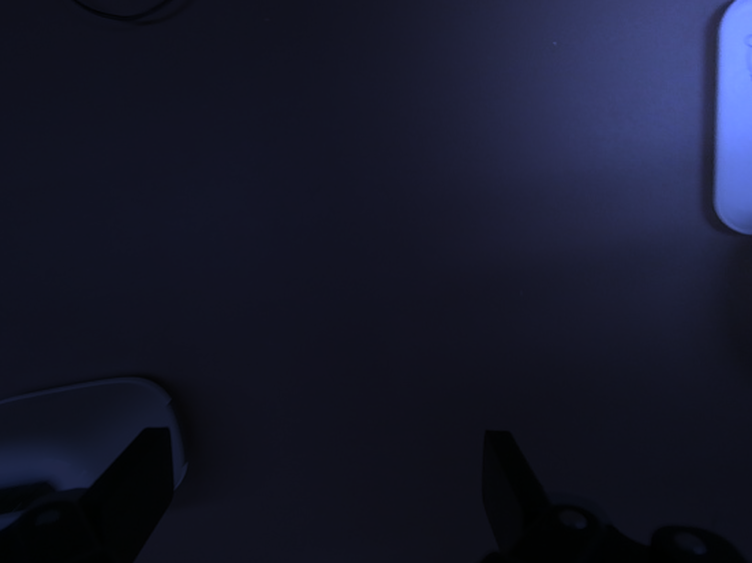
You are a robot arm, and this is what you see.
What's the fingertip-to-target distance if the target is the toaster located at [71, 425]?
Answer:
374 millimetres
